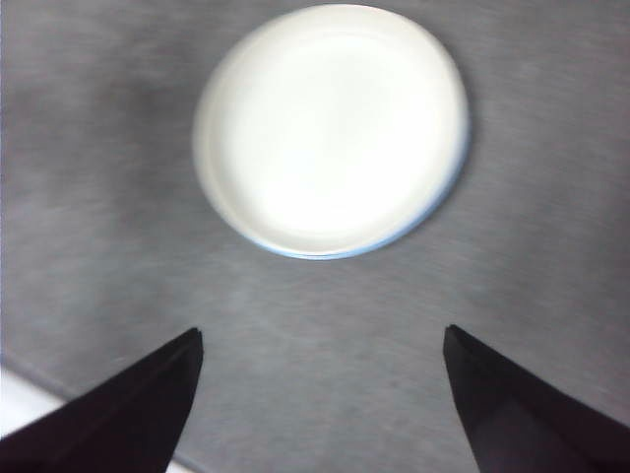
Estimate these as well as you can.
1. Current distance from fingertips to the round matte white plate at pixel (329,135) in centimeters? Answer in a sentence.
The round matte white plate is located 26.6 cm from the end effector's fingertips.
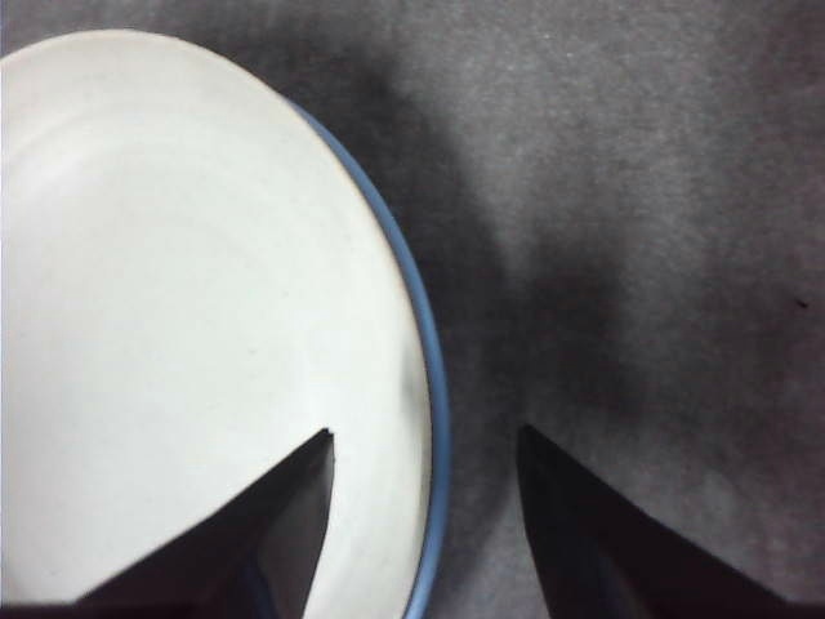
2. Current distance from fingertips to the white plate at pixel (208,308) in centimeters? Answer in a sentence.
The white plate is located 8.3 cm from the end effector's fingertips.
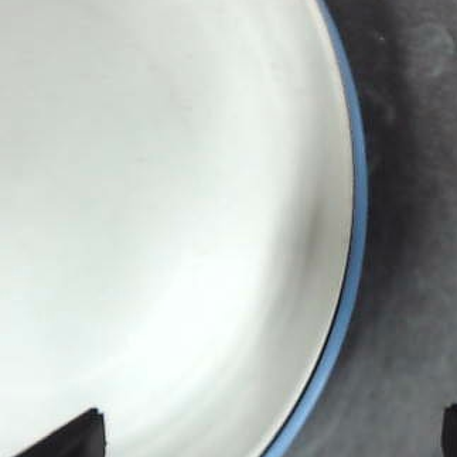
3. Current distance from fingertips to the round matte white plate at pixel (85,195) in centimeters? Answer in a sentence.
The round matte white plate is located 9.4 cm from the end effector's fingertips.
